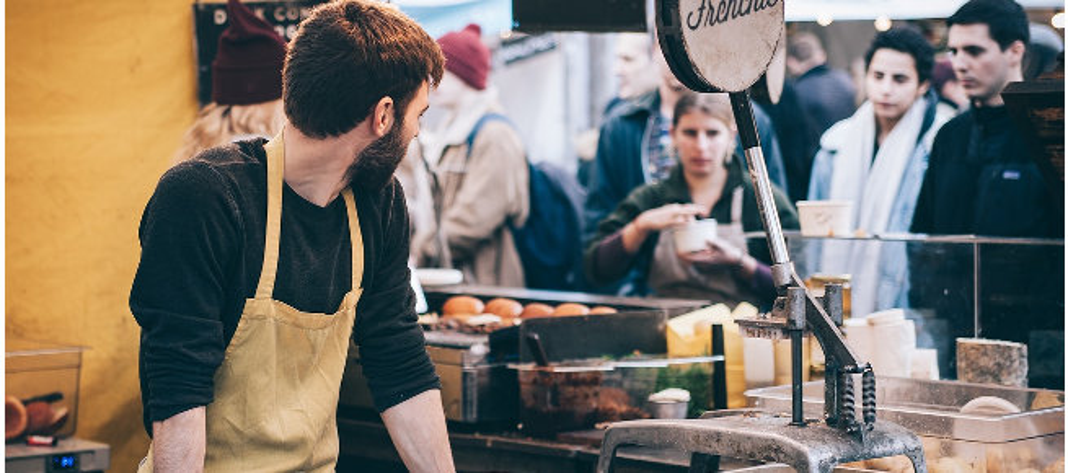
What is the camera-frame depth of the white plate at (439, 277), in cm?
450.6
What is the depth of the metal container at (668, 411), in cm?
332.8
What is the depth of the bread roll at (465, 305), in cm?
414.8
